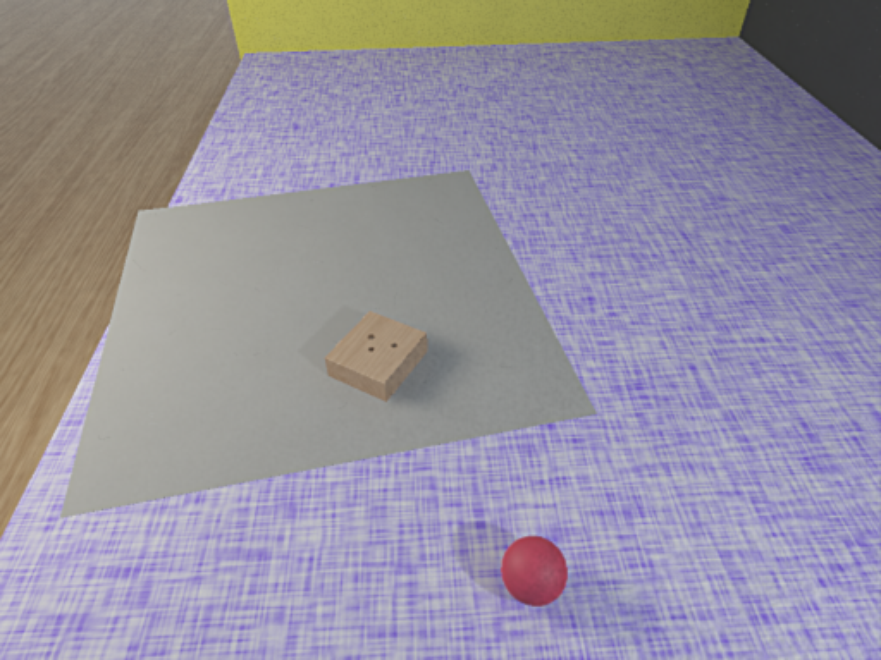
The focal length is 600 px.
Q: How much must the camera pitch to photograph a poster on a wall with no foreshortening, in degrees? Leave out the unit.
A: 44
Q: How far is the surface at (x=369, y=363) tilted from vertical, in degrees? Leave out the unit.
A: 90
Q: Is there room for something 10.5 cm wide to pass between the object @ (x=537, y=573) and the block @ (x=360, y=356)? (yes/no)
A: Yes.
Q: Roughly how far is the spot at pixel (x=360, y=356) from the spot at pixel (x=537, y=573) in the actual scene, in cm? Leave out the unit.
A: 23.9
